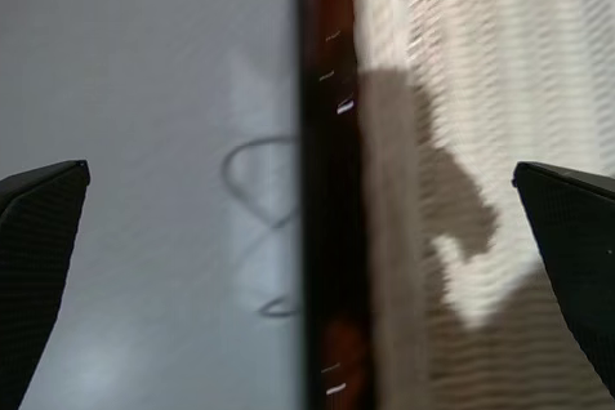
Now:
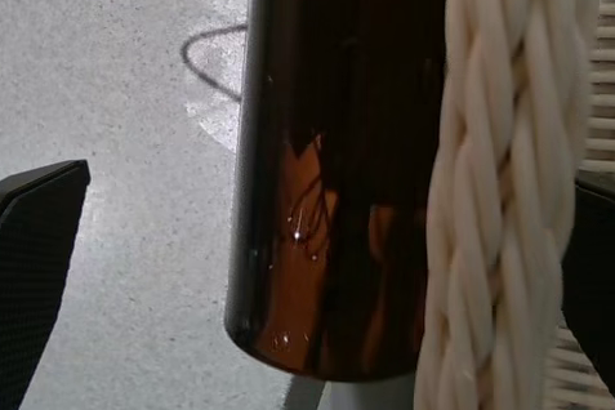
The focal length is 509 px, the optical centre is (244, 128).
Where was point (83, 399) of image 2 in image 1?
out of view
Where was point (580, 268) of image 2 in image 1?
on the gripper
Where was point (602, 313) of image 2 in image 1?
on the gripper
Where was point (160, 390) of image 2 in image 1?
out of view
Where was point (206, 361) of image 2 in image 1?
out of view
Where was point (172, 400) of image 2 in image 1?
out of view
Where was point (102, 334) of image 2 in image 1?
out of view
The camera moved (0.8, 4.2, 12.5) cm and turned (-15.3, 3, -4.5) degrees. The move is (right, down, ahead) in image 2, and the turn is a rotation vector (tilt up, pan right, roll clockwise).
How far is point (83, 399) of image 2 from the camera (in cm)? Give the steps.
Match in image 1: out of view, so can't triangulate
Depth by eye ≈ 54.0 cm
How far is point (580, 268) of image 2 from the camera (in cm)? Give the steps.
Match in image 1: it moves with the camera, so can't triangulate
Depth by eye ≈ 8.6 cm
